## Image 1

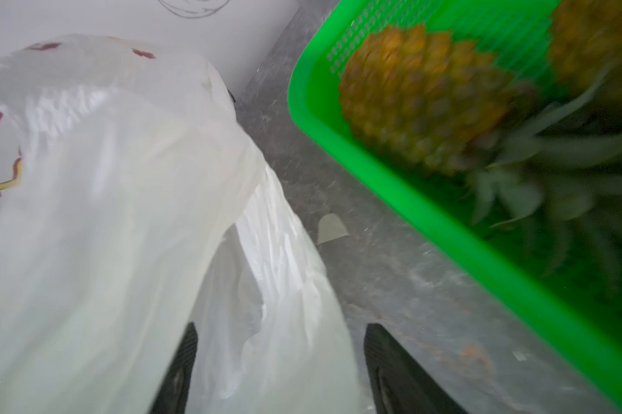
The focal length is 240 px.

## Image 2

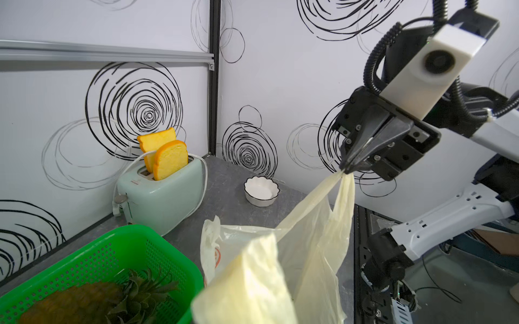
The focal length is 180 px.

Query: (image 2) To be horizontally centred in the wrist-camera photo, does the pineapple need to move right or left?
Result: right
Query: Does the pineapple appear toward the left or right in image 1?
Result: right
